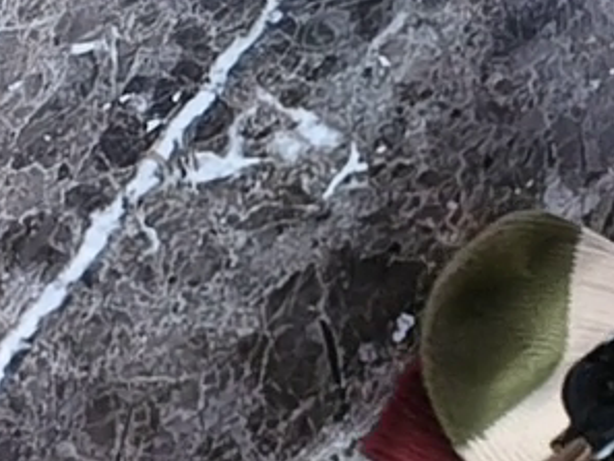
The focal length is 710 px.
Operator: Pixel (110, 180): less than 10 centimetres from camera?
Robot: no
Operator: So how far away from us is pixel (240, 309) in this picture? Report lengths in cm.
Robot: Looks like 18.5 centimetres.
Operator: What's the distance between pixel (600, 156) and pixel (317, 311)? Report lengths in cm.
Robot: Around 9.9 centimetres.
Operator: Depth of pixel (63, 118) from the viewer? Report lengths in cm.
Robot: Around 19.5 centimetres.
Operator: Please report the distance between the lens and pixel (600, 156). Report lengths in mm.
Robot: Somewhere near 205 millimetres.
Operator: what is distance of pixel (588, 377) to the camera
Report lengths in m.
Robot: 0.085 metres.
